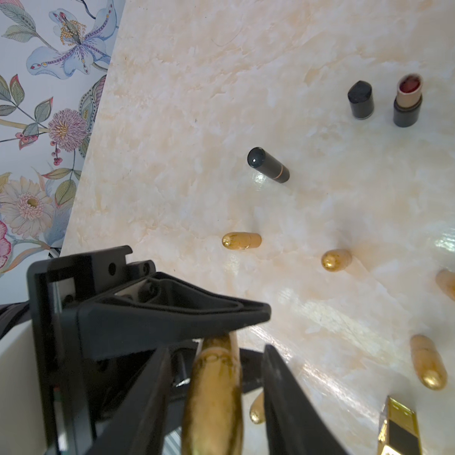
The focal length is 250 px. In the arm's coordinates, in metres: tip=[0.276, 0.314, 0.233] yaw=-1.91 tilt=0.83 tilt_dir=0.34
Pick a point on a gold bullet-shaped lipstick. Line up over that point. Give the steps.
Gold bullet-shaped lipstick: at (212, 435)
Where the gripper would land: (216, 363)
Gap right in the image ≈ 0.009 m
Gap up in the image ≈ -0.012 m
Image right, in the arm's axes = (cos(yaw), sin(yaw)) = (cos(-1.91), sin(-1.91)) = (-0.333, -0.943)
Image up, in the arm's axes = (-sin(yaw), cos(yaw)) = (0.943, -0.333)
Move = gap right · image right + gap up · image up = 0.009 · (-0.333, -0.943) + (-0.012) · (0.943, -0.333) = (-0.014, -0.004) m
Goal = tip + move = (0.276, 0.314) + (-0.014, -0.004) = (0.262, 0.310) m
Length of the move = √((-0.014)² + (-0.004)²) = 0.015 m
Lined up before moving (within 0.02 m)? 0.015 < 0.02, so yes
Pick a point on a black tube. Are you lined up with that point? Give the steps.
Black tube: at (262, 162)
Where the gripper would land: (216, 363)
Gap right in the image ≈ -0.040 m (measured in the arm's xy plane; from this camera angle, the point appears right of the landing spot)
Gap up in the image ≈ 0.122 m
Image right, in the arm's axes = (cos(yaw), sin(yaw)) = (cos(-1.91), sin(-1.91)) = (-0.333, -0.943)
Image up, in the arm's axes = (-sin(yaw), cos(yaw)) = (0.943, -0.333)
Move = gap right · image right + gap up · image up = -0.040 · (-0.333, -0.943) + 0.122 · (0.943, -0.333) = (0.128, -0.003) m
Goal = tip + move = (0.276, 0.314) + (0.128, -0.003) = (0.404, 0.311) m
Length of the move = √(0.128² + (-0.003)²) = 0.128 m
Lined up (within 0.02 m)? 0.128 ≥ 0.02, so no
